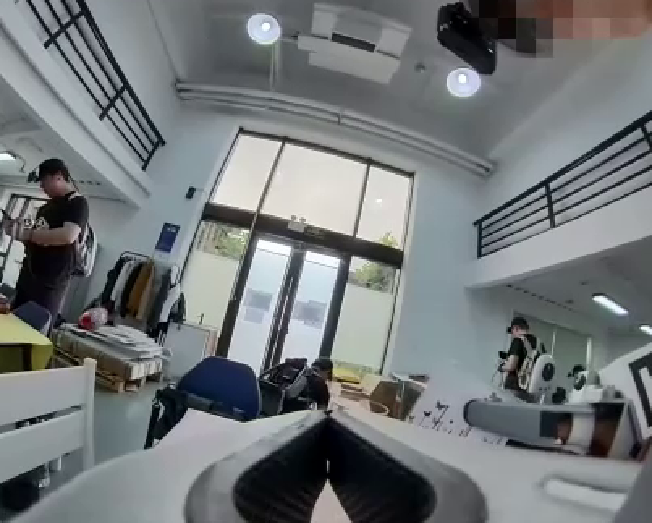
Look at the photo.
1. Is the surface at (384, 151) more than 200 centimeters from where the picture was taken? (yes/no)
Yes
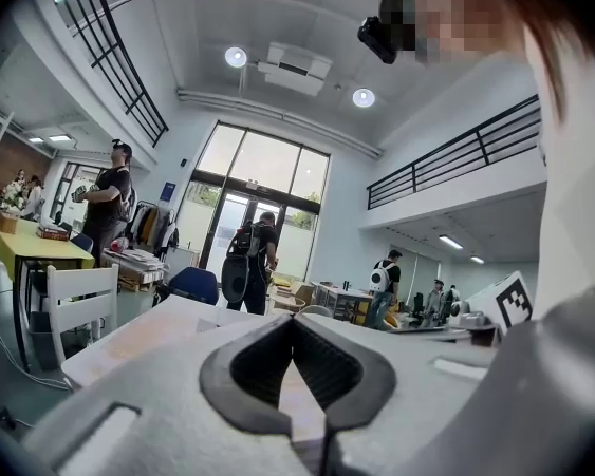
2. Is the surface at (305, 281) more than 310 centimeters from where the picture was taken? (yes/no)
Yes
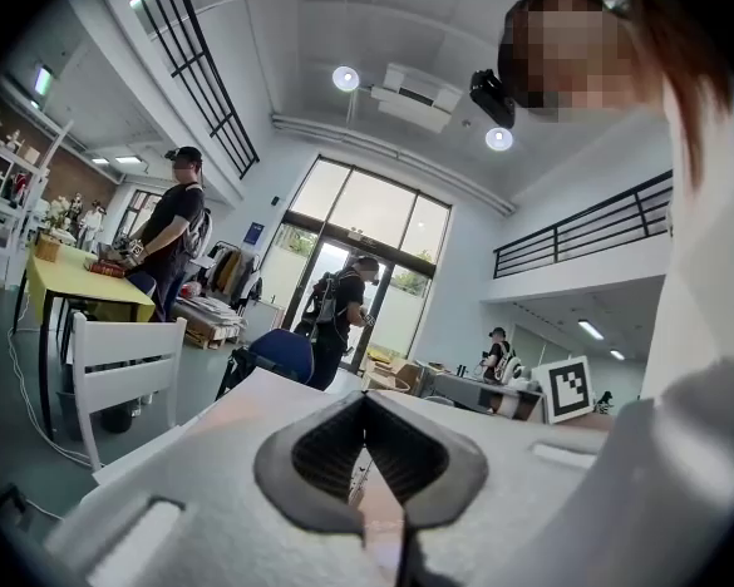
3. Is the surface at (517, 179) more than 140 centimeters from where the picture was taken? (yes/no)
Yes
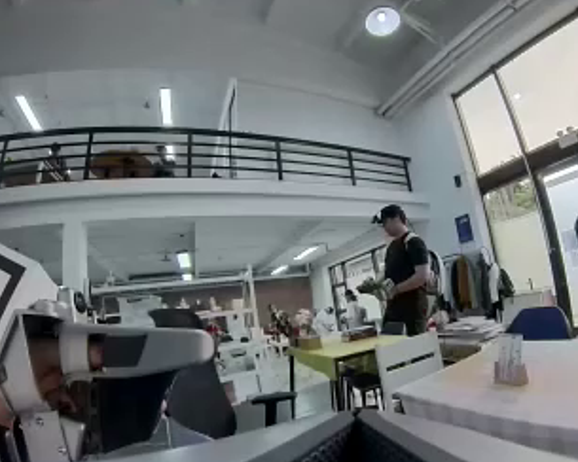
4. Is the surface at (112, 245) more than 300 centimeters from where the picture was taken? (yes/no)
Yes
